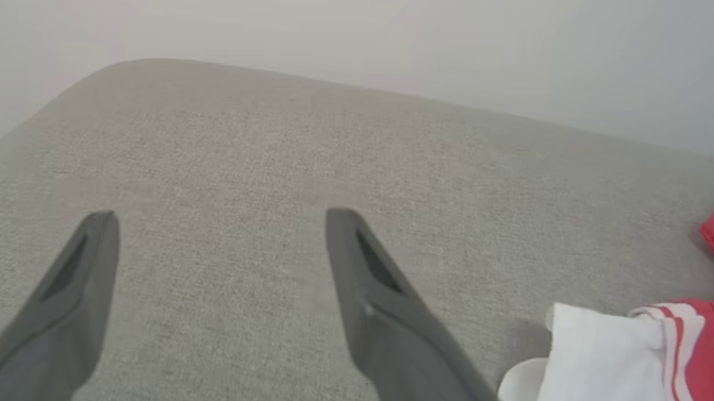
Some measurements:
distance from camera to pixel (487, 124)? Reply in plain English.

The distance between the camera and pixel (487, 124) comes out to 386mm.

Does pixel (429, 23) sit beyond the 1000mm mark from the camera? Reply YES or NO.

NO

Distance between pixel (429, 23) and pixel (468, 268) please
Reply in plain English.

Between pixel (429, 23) and pixel (468, 268), the distance is 419mm.

